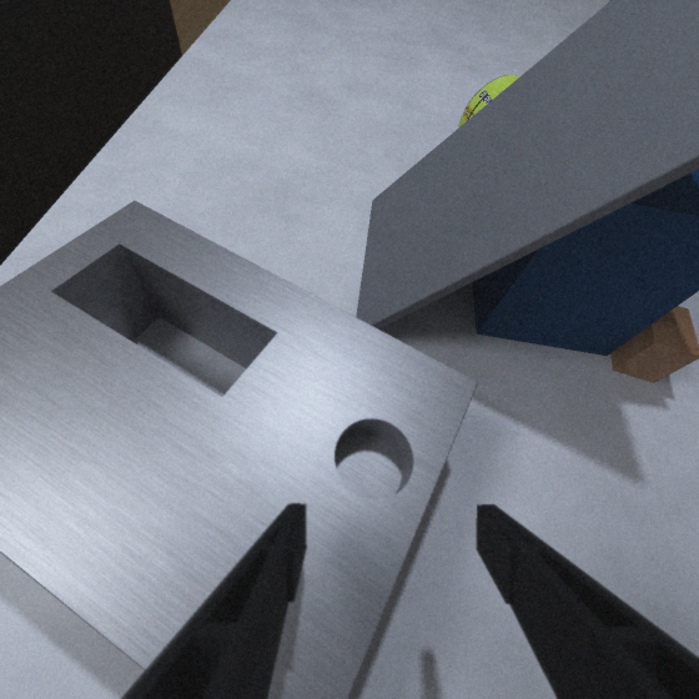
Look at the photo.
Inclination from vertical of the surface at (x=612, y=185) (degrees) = 36
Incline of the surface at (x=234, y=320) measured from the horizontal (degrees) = 90
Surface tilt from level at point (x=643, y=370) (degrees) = 90
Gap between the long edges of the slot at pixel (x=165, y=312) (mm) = 39
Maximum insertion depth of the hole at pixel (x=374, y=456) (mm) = 20
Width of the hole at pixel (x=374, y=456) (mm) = 32
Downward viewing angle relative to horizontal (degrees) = 58
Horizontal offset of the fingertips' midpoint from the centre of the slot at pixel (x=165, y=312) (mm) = 132
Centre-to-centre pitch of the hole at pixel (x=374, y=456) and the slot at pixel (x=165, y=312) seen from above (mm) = 115
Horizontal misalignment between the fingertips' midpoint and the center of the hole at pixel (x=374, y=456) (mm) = 28
